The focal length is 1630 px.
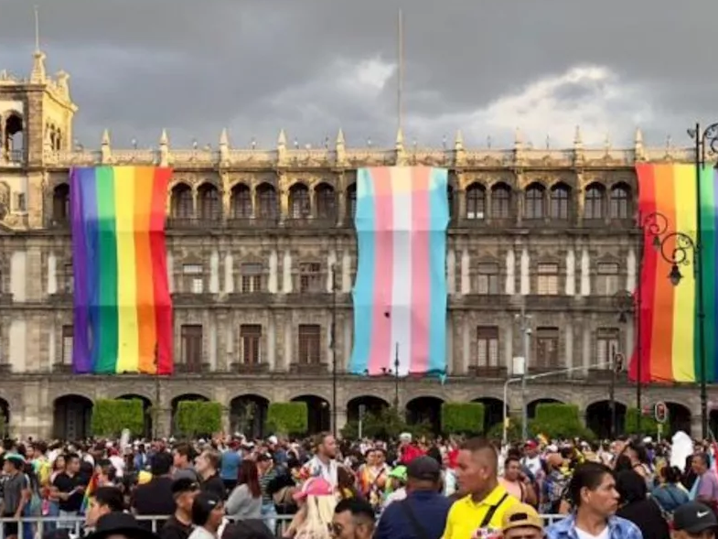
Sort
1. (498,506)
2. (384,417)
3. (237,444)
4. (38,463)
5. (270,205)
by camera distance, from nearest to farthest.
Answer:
(498,506)
(38,463)
(237,444)
(384,417)
(270,205)

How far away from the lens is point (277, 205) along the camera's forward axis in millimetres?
72720

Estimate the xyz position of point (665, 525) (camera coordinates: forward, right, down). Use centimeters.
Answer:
(1271, 241, 201)

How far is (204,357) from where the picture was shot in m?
71.0

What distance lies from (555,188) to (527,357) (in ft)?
26.0

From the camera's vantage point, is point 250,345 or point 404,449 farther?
point 250,345

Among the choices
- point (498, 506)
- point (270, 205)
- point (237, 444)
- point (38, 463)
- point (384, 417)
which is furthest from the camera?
point (270, 205)

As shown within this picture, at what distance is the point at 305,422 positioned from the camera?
6881cm

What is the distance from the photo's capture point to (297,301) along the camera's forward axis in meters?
71.0

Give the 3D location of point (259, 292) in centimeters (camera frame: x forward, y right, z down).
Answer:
(7145, -436, 100)

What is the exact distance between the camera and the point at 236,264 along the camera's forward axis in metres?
71.9

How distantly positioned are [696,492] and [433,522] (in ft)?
30.2

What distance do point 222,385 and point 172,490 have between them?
5663cm

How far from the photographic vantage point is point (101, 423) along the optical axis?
67.9m

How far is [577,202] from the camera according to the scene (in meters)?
70.9

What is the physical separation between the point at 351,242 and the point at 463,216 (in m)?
5.09

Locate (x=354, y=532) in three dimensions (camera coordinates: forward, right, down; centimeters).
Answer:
(917, -3, 148)

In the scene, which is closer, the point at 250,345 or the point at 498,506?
the point at 498,506

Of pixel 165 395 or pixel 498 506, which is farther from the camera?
pixel 165 395

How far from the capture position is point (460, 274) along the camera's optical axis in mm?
70700

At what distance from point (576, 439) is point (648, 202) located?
2199cm

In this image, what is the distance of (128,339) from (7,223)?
8139 millimetres

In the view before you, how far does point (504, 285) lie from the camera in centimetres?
7050
